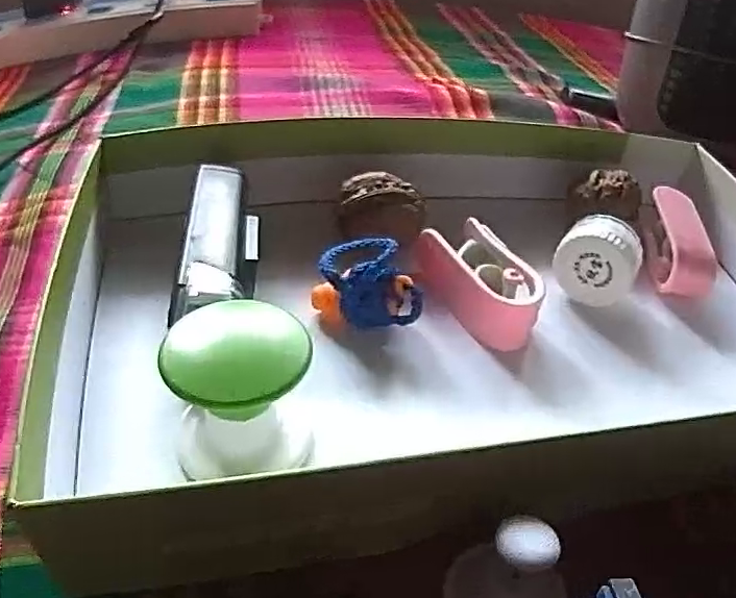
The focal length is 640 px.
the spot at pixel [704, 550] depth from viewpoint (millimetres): 138
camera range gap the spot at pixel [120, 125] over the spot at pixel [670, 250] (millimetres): 75
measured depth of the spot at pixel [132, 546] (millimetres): 110
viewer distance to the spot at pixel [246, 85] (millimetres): 328
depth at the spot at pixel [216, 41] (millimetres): 398
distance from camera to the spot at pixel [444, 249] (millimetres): 194
